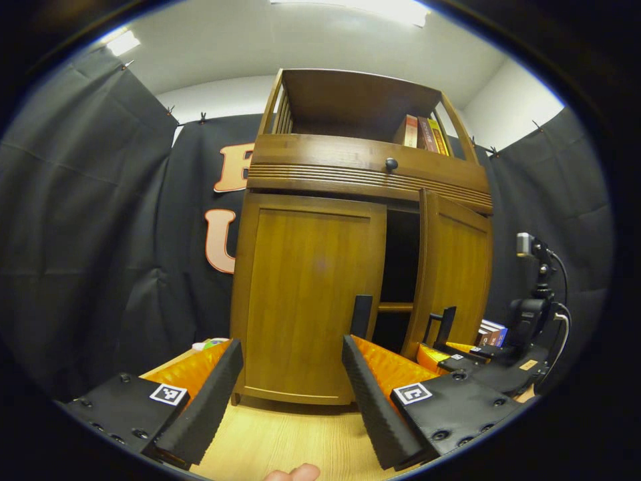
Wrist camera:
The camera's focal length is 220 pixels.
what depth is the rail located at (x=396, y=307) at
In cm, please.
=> 40.7cm, roughly.
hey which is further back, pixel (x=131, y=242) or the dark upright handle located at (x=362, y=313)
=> Pixel (x=131, y=242) lies farther out.
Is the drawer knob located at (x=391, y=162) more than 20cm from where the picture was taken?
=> yep
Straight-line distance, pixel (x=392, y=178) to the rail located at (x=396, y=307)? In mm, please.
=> Close to 299mm.
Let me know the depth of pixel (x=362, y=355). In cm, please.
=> Depth: 11.8cm.
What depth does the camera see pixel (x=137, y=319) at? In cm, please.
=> 62.7cm or so.
